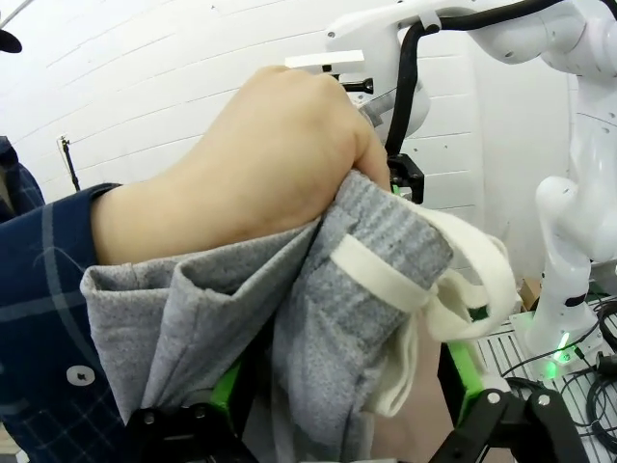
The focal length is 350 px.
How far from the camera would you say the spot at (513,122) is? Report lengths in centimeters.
Somewhere near 138.0 centimeters.

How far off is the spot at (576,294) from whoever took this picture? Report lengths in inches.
Its depth is about 21.2 inches.

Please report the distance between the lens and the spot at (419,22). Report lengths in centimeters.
Roughly 34.2 centimeters from the viewpoint.

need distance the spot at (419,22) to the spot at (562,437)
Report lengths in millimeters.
roughly 417 millimeters

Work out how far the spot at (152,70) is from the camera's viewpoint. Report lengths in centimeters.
Maybe 151.7 centimeters.

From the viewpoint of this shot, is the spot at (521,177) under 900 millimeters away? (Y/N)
N

